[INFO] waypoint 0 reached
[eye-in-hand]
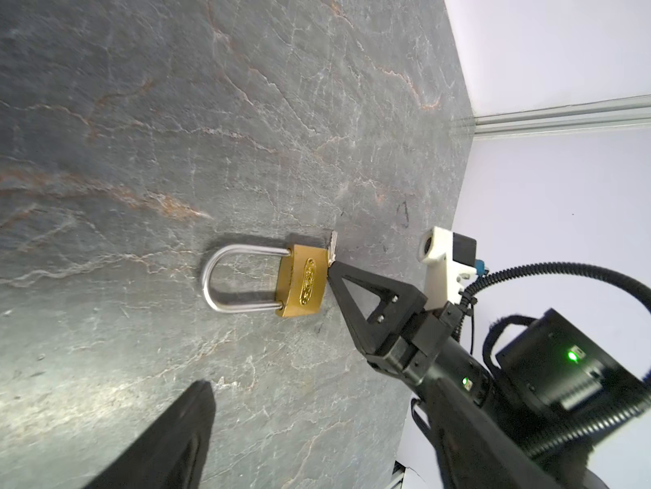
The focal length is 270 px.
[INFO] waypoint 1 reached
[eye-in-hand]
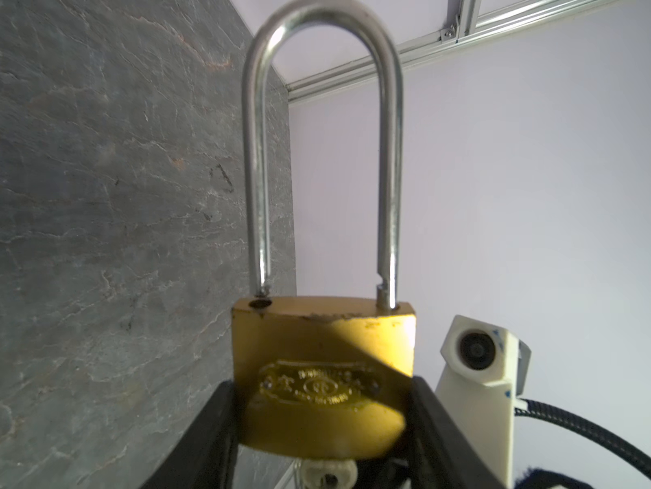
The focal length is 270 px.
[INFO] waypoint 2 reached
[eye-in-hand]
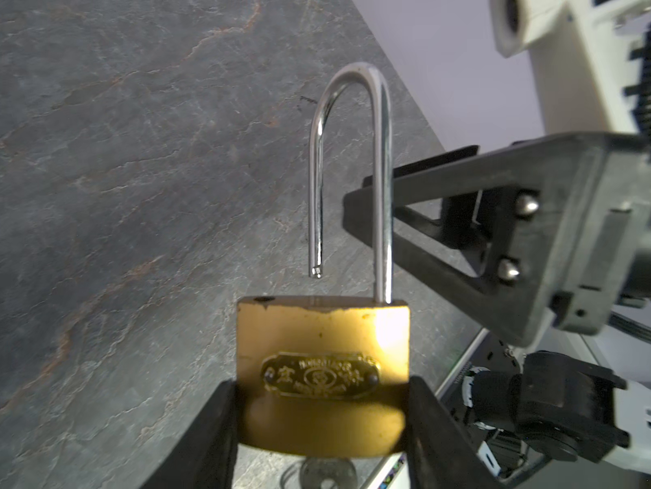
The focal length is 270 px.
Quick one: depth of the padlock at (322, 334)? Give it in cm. Approximately 8.5 cm
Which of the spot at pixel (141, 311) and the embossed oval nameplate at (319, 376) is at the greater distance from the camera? The spot at pixel (141, 311)
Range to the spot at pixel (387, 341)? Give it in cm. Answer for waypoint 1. Approximately 8.2 cm
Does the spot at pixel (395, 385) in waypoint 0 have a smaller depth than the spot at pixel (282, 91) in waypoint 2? No
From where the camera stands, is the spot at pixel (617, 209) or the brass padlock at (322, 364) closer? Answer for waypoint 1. The brass padlock at (322, 364)
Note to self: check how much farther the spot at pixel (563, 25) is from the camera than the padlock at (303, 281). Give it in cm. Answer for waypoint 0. Approximately 19.3 cm
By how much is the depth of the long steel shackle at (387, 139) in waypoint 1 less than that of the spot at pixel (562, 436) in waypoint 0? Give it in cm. 11.9 cm
